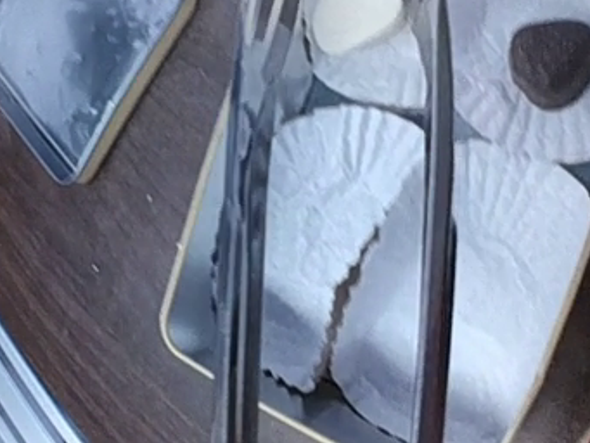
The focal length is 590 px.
Prompt: does the surface at column 153, row 149 sit further than 600 mm away from the lens
Answer yes or no.
Response: no

Prompt: How much distance separates the camera from the surface at column 317, row 269?
Response: Around 211 mm.

Prompt: If you measured from the camera, would the surface at column 537, row 38 or the surface at column 63, row 177 be closer?
Response: The closer one is the surface at column 537, row 38.

Prompt: Is it the case that the surface at column 405, row 0 is closer to the camera than the surface at column 184, row 393? Answer yes or no.
Response: yes

Prompt: Could you tell me how far apart the surface at column 405, row 0 and the surface at column 490, row 253 really are?
Response: approx 95 mm

Prompt: Looking at this photo, what's the depth of the surface at column 490, row 253?
Response: Roughly 184 mm.

